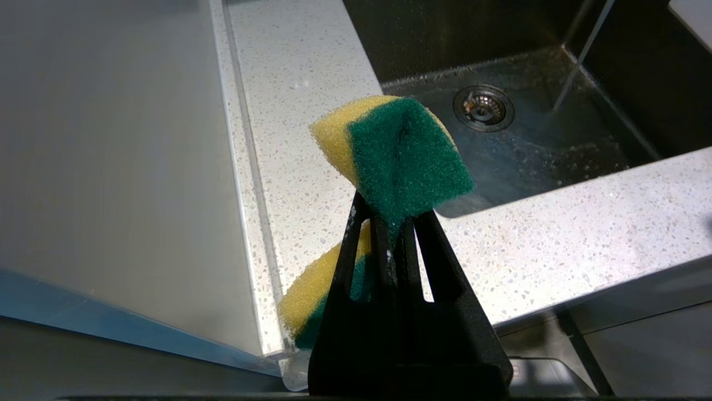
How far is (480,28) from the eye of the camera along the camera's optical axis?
2.171 ft

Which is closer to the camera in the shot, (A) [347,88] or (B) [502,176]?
(A) [347,88]

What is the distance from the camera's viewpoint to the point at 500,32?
68.1 cm

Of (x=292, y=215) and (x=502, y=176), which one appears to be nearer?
(x=292, y=215)

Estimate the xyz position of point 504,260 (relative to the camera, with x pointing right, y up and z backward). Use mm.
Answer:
(130, -48, -316)

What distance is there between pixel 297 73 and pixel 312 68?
17 millimetres

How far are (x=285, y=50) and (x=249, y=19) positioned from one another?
0.232 ft

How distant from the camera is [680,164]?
36.0 centimetres

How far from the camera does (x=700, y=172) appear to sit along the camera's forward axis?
1.168ft

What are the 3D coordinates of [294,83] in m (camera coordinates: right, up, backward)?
(-0.068, 0.135, -0.400)

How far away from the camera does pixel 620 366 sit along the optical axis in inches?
31.67

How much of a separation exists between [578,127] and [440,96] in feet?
0.845

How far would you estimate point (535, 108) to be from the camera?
67.8cm

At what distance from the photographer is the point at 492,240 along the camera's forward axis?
32.4 centimetres

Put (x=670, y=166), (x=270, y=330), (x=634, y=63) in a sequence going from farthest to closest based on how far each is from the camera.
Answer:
1. (x=634, y=63)
2. (x=670, y=166)
3. (x=270, y=330)

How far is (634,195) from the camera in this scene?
13.53 inches

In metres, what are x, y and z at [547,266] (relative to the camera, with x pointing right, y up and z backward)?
(0.167, -0.052, -0.313)

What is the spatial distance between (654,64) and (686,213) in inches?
14.44

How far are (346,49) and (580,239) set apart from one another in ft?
1.037

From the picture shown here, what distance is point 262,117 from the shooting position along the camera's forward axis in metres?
0.384

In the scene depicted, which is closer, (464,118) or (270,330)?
(270,330)

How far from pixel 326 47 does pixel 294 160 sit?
151 mm

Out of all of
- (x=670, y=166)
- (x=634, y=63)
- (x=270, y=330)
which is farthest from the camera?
(x=634, y=63)
